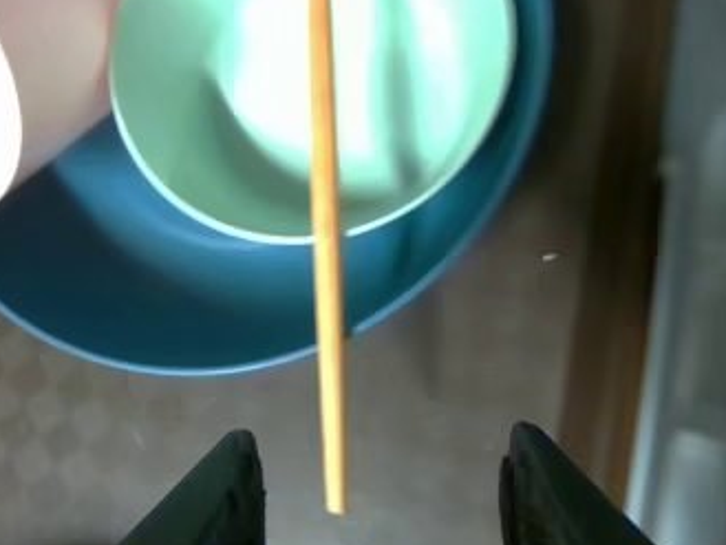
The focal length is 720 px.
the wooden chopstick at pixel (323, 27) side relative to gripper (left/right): Left.
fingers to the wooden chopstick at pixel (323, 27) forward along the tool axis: 13.1 centimetres.
